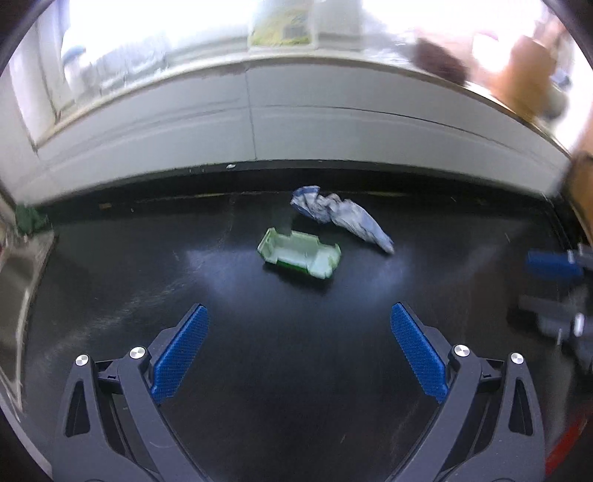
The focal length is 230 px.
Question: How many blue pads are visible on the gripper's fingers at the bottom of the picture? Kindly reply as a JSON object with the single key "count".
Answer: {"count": 2}

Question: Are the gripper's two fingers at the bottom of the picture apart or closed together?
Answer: The two fingers are apart, so the gripper is open.

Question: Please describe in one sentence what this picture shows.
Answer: A gripper with two blue-padded fingers is positioned above a dark countertop on which a small green object and a crumpled bluish-white item are lying, with a pale tiled wall and a bright window ledge behind them.

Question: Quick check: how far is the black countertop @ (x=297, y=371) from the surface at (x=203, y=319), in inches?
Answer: 4.5

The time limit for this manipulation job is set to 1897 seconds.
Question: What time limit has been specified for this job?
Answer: 1897 seconds

